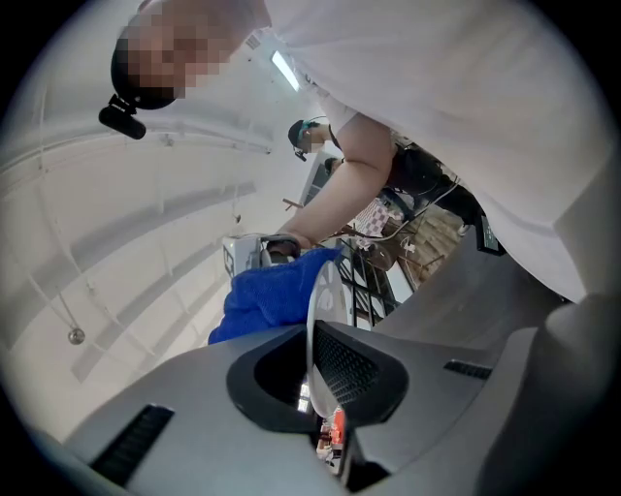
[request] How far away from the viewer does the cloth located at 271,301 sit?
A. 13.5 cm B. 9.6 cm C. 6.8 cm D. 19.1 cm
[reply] B.
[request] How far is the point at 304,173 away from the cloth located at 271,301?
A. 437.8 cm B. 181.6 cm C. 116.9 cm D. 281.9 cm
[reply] A.
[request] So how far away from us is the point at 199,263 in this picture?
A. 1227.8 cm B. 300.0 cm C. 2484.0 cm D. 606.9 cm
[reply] B.
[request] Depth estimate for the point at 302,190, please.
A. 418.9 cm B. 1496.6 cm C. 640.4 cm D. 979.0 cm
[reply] A.
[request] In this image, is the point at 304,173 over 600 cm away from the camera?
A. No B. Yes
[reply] A.
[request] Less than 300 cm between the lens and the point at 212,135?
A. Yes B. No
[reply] A.
